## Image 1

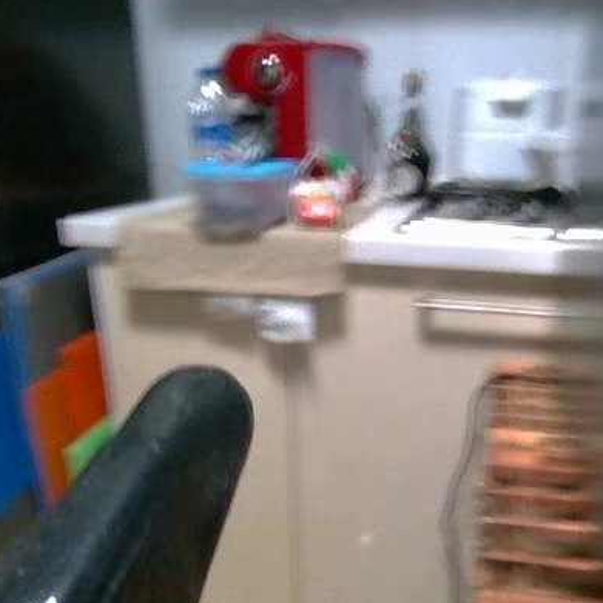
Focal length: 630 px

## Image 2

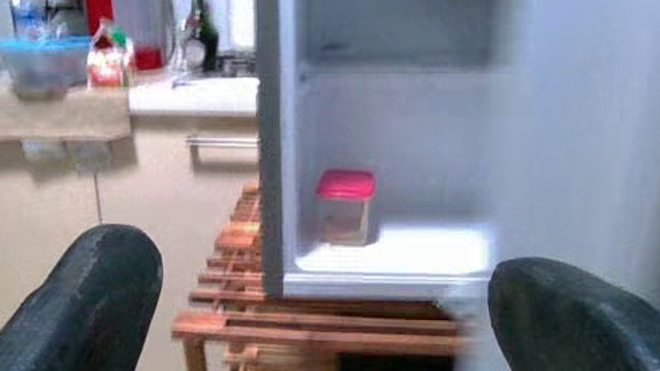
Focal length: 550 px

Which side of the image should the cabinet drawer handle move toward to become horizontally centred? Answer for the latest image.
right

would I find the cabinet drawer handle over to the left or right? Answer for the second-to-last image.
right

